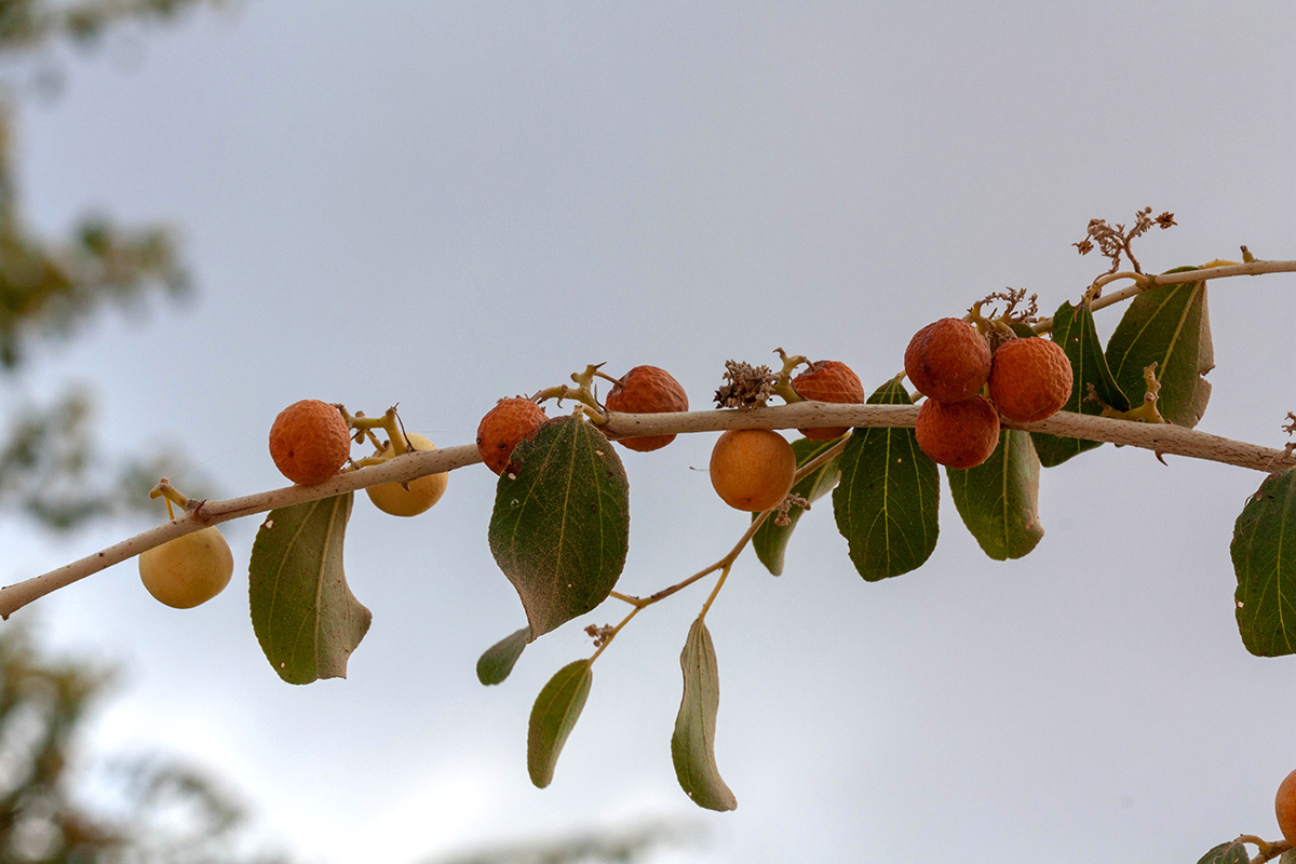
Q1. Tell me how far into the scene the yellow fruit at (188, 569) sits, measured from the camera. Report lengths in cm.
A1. 22.6cm

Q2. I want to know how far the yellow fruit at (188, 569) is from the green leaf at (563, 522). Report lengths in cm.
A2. 7.4cm

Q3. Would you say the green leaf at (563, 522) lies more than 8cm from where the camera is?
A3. yes

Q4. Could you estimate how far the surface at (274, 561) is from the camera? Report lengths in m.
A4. 0.237m

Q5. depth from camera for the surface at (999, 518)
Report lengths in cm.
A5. 26.9cm

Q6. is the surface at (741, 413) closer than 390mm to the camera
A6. yes

